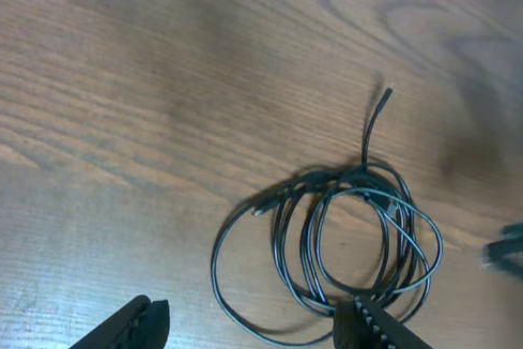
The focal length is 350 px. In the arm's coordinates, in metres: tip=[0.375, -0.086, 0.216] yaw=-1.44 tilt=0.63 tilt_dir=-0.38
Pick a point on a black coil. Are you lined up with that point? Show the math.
Black coil: pixel (360, 182)
Going straight down, the gripper lands at: (165, 250)
Offset right in the picture ≈ 0.194 m
Offset up in the picture ≈ 0.067 m
Picture right, in the arm's axes = (cos(yaw), sin(yaw)) = (cos(-1.44), sin(-1.44)) = (0.130, -0.991)
Picture up, in the arm's axes = (-sin(yaw), cos(yaw)) = (0.991, 0.130)
Move = offset right × picture right + offset up × picture up = 0.194 × (0.130, -0.991) + 0.067 × (0.991, 0.130) = (0.092, -0.184) m
Goal = tip + move = (0.375, -0.086) + (0.092, -0.184) = (0.467, -0.270) m
Distance to move = √(0.092² + (-0.184)²) = 0.206 m
Lined up (within 0.02 m)? 0.206 ≥ 0.02, so no
